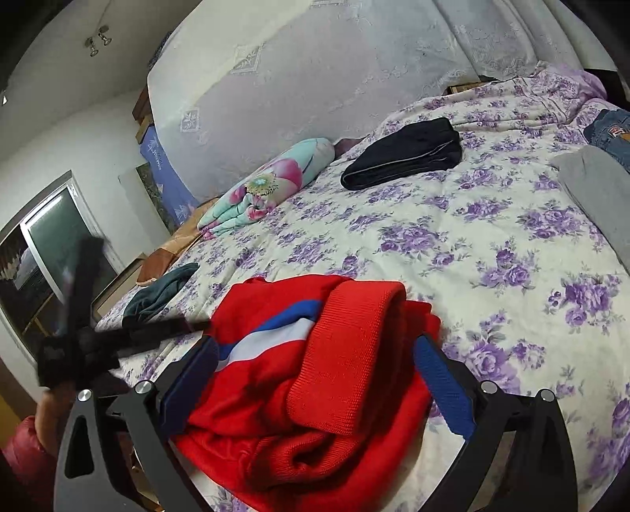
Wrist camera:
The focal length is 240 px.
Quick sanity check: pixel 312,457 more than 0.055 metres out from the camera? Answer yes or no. yes
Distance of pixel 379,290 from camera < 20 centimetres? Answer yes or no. yes
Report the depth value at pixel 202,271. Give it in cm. roughly 51.0 centimetres
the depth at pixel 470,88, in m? roughly 0.442 metres
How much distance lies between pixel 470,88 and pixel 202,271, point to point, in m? roughly 0.884 metres
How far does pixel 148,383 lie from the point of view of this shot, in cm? roughly 6.2 centimetres
